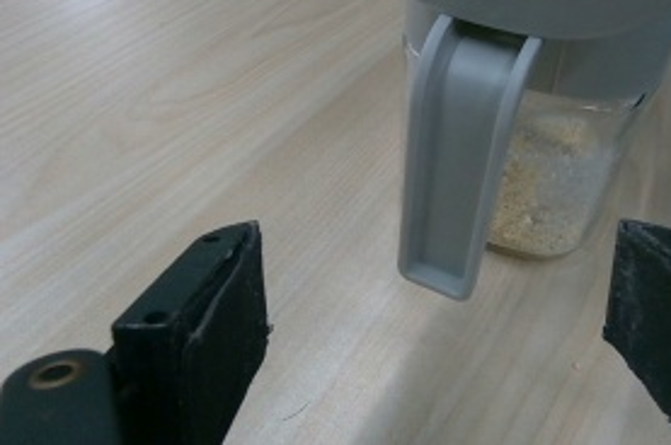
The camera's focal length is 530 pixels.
<question>Does the grey handle stretch wider than 4.7 cm? (Y/N)</question>
<answer>N.</answer>
<question>How far does the grey handle lie from the point of view of this shot?</question>
<answer>Approximately 10.9 cm.</answer>
